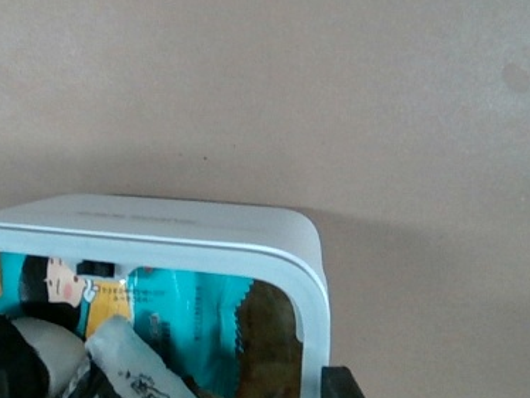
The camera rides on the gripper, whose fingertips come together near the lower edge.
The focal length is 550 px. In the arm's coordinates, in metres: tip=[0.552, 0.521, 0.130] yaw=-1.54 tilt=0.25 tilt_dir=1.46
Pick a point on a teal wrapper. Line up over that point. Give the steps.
Teal wrapper: at (169, 313)
Where the gripper would land: (187, 349)
Offset right in the image ≈ -0.006 m
Offset up in the image ≈ 0.012 m
Image right, in the arm's axes = (cos(yaw), sin(yaw)) = (cos(-1.54), sin(-1.54)) = (0.031, -1.000)
Image up, in the arm's axes = (-sin(yaw), cos(yaw)) = (1.000, 0.031)
Move = offset right * image right + offset up * image up = -0.006 * (0.031, -1.000) + 0.012 * (1.000, 0.031) = (0.012, 0.006) m
Target = tip + move = (0.552, 0.521) + (0.012, 0.006) = (0.564, 0.527) m
Distance to move = sqrt(0.012^2 + 0.006^2) = 0.013 m
Lined up already (within 0.02 m)? 0.013 < 0.02, so yes
